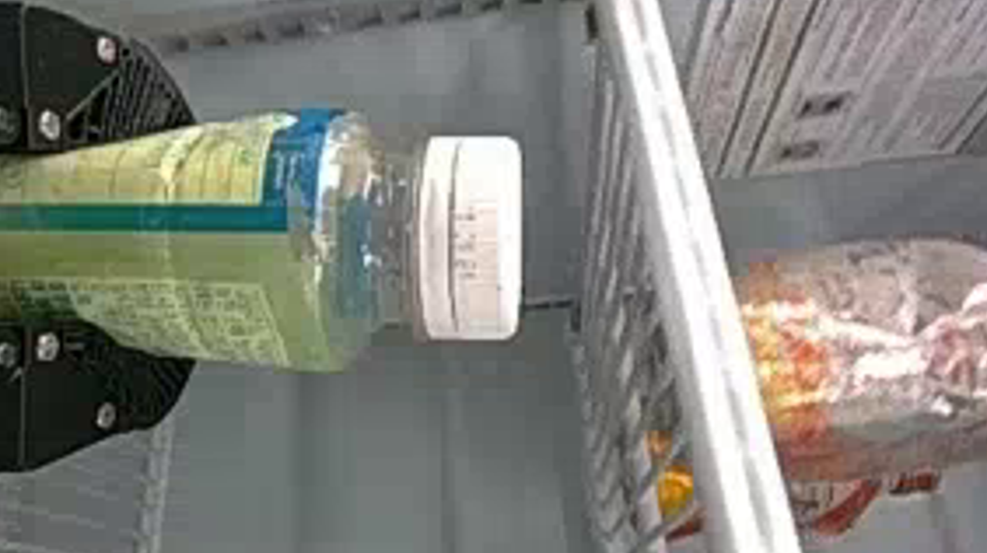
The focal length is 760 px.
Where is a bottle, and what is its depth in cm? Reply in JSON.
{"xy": [260, 236], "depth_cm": 13.3}
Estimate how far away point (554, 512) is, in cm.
47.9
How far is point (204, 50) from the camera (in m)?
0.27
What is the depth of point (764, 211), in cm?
40.9
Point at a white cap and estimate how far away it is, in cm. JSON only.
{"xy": [470, 194], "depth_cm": 13.9}
